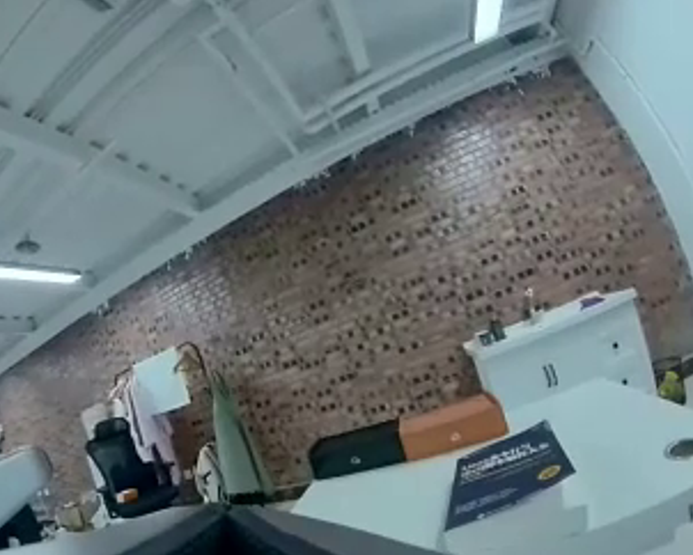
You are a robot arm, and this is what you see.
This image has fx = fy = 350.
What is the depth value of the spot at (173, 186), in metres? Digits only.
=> 2.705
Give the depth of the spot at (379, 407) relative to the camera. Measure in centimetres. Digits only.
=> 249.1
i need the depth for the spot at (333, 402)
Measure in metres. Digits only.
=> 2.557
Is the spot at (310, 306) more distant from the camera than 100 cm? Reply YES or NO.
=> YES
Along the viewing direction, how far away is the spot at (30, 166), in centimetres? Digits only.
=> 165.1
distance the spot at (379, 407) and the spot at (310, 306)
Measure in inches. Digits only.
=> 36.1
